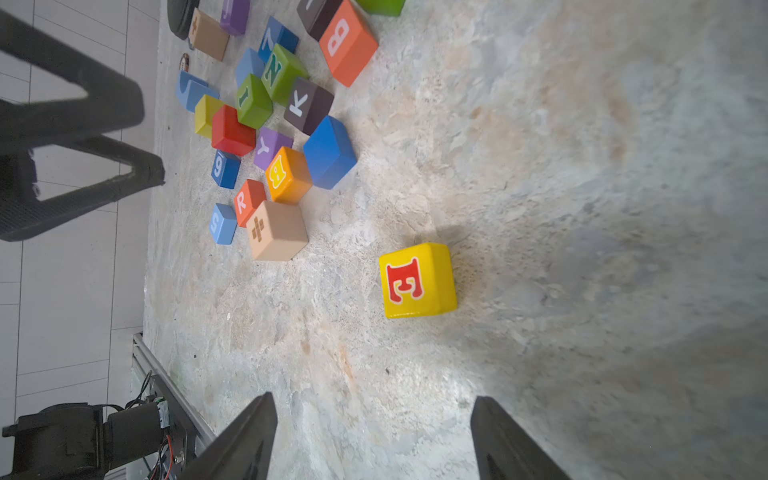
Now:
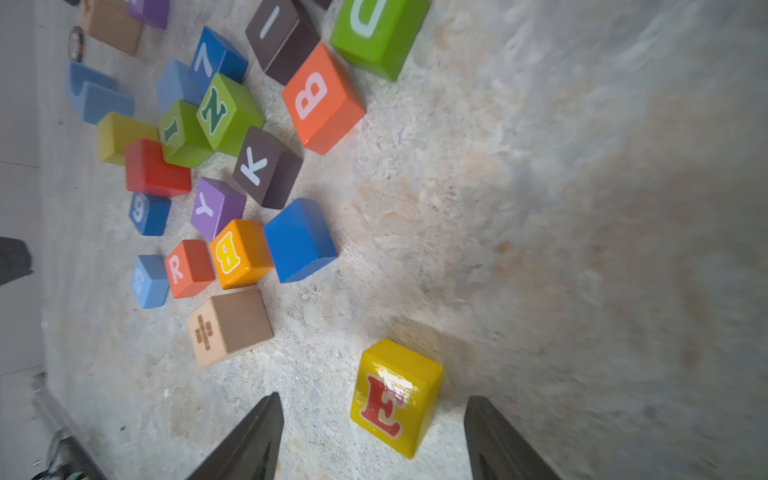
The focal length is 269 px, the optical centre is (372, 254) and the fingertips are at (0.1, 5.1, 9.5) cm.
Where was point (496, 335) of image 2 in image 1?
[471, 184]
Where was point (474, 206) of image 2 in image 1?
[455, 88]
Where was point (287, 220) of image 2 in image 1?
[319, 134]
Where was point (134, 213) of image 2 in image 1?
[214, 171]
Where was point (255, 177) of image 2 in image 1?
[299, 111]
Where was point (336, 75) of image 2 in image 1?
[355, 17]
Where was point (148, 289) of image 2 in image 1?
[221, 227]
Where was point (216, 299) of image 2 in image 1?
[267, 203]
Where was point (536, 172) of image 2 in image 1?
[499, 47]
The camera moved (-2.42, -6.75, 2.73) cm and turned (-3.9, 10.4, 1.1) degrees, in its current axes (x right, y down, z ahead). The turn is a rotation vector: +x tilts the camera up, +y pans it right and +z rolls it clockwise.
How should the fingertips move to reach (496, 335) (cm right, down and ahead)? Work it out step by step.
In image 1: (471, 184)
Lens distortion: small
Without the rotation = (471, 184) rotated by (3.9, -10.4, -1.1) degrees = (418, 167)
Parallax in y = 167 - 335 = -168 px
Pixels from centre = 167 - 254 = -87 px
Depth = (focal length * move down - pixels from centre * move ahead) / parallax = (269 * (-6.75) - (-87) * 2.73) / (-168) = (-1815.75 - (-237.51)) / (-168) = -1578.24 / (-168) = 9.4 cm
Right of the camera ~ 4.3 cm
Down from the camera ~ 2.6 cm
From the fingertips = (right, down, depth) - fingertips = (4.3, 2.6, 9.4) - (0.1, 5.1, 9.5) = (4.2, -2.5, -0.1) cm
If I closed now, would that point be between the fingertips? no
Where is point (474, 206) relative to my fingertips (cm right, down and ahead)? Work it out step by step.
In image 1: (455, 88)
Lens distortion: small
Without the rotation = (455, 88) rotated by (3.9, -10.4, -1.1) degrees = (403, 67)
Parallax in y = 67 - 206 = -139 px
Pixels from centre = 67 - 254 = -187 px
Depth = (focal length * move down - pixels from centre * move ahead) / parallax = (269 * (-6.75) - (-187) * 2.73) / (-139) = (-1815.75 - (-510.51)) / (-139) = -1305.24 / (-139) = 9.4 cm
Right of the camera = (x - centre x) * depth / focal length = (474 - 372) * 9.4 / 269 = 3.6 cm
Down from the camera = (y - centre y) * depth / focal length = (206 - 254) * 9.4 / 269 = -1.7 cm
From the fingertips = (right, down, depth) - fingertips = (3.6, -1.7, 9.4) - (0.1, 5.1, 9.5) = (3.5, -6.8, -0.1) cm
If I closed now, would that point be between the fingertips? no
